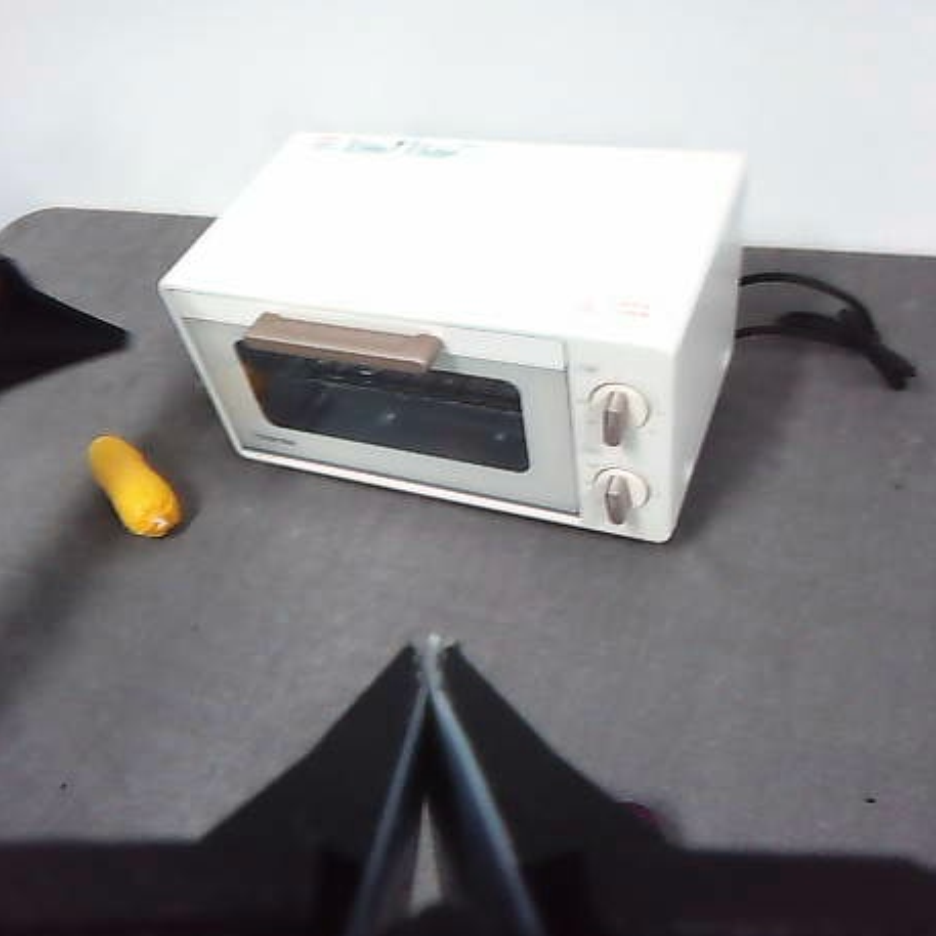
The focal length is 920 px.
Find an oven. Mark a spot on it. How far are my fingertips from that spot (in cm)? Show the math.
Where the fingertips would meet: pixel (435, 666), depth ≈ 13.4 cm
Oven: pixel (461, 308), depth ≈ 56.2 cm
Ahead = object depth - fingertip depth = 56.2 - 13.4 = 42.8 cm
Right of the fingertips ≈ 1.6 cm
Down from the fingertips ≈ -13.6 cm
Straight-line distance = sqrt(ahead^2 + right^2 + down^2) = sqrt(42.8^2 + 1.6^2 + (-13.6)^2) = 44.9 cm
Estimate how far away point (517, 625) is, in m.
0.65
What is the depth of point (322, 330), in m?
0.59
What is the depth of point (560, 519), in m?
0.66
